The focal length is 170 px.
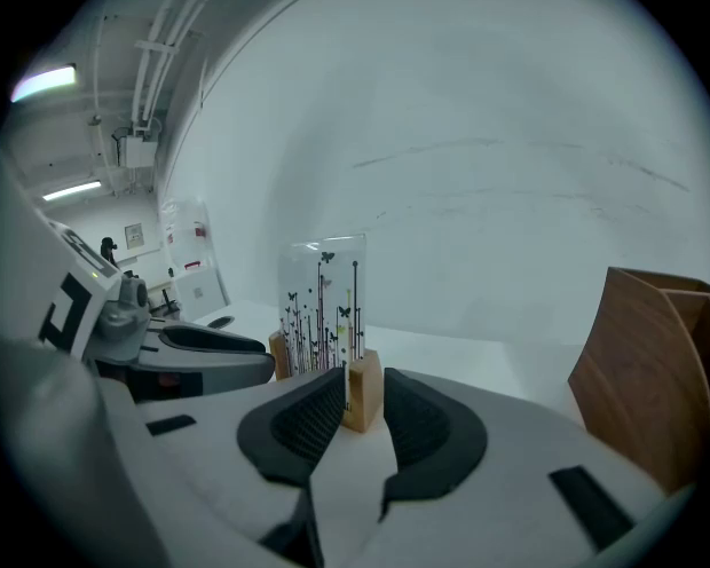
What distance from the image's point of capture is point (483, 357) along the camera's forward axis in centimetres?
18.0

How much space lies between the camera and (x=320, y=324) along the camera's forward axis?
0.436 ft

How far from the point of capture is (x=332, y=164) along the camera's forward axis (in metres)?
0.40

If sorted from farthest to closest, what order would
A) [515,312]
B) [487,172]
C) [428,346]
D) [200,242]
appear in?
[200,242] → [515,312] → [487,172] → [428,346]

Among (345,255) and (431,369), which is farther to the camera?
(431,369)

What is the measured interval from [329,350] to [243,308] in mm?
403

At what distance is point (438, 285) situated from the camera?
36.7 cm

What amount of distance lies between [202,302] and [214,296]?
0.10 metres

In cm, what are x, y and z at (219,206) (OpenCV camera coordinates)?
(-75.3, -42.4, 77.0)

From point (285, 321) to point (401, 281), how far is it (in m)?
0.32

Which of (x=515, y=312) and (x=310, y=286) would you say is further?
(x=515, y=312)

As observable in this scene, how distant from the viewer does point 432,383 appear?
0.256 feet

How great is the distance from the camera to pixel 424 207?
0.33 m

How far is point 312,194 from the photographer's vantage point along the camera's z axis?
0.46m

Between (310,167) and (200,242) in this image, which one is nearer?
(310,167)

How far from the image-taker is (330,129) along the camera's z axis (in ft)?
1.21

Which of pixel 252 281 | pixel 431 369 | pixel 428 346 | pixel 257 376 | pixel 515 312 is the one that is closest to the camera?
pixel 257 376

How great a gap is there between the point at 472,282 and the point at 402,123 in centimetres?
38.4

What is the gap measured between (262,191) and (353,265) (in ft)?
2.13

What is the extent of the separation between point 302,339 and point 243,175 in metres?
0.81

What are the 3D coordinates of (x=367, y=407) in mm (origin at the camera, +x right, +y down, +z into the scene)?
(9, 95, 117)

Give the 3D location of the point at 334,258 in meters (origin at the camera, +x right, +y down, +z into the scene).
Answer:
(-0.014, -0.018, 0.120)

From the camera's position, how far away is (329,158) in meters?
0.40
